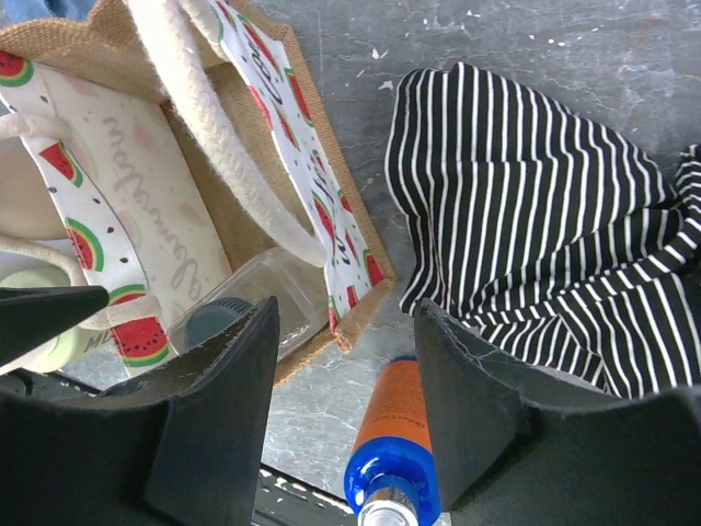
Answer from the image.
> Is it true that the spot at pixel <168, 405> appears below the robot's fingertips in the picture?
yes
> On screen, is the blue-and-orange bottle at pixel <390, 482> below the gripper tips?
yes
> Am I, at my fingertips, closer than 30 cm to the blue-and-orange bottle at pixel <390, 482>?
yes
